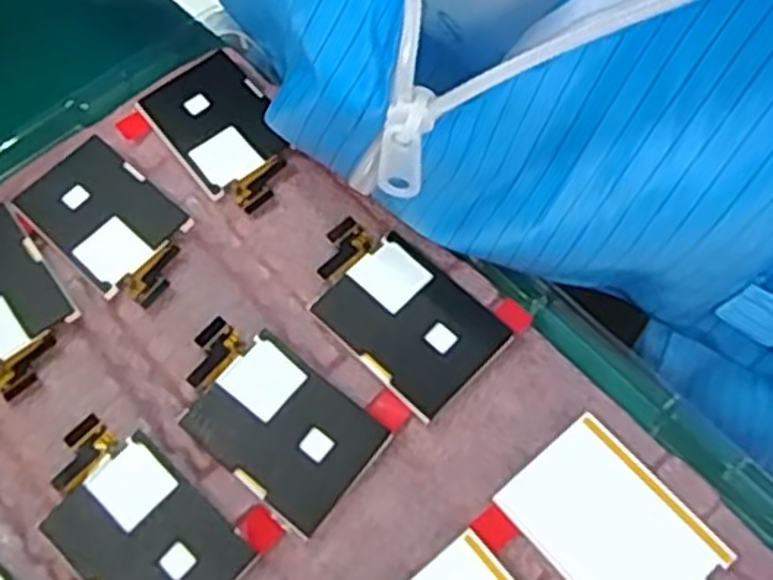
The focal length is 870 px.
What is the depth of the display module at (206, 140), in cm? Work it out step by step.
Opposite edges: (173, 78), (271, 196)
Physical size ≈ 5.0 cm
Size in pixels = √((271 − 173)² + (196 − 78)²) = 153 px
Distance = focal length × physical size / size in pixels = 870 × 5.0 / 153 = 28.4 cm
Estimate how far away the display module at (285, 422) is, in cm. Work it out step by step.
Opposite edges: (214, 378), (350, 488)
Physical size ≈ 4.7 cm
Size in pixels = √((350 − 214)² + (488 − 378)²) = 175 px
Distance = focal length × physical size / size in pixels = 870 × 4.7 / 175 = 23.4 cm
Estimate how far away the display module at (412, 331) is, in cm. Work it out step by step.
Opposite edges: (327, 235), (477, 372)
Physical size ≈ 5.8 cm
Size in pixels = √((477 − 327)² + (372 − 235)²) = 203 px
Distance = focal length × physical size / size in pixels = 870 × 5.8 / 203 = 24.9 cm
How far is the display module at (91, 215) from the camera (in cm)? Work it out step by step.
Opposite edges: (53, 167), (159, 267)
Physical size ≈ 4.5 cm
Size in pixels = √((159 − 53)² + (267 − 167)²) = 146 px
Distance = focal length × physical size / size in pixels = 870 × 4.5 / 146 = 26.8 cm
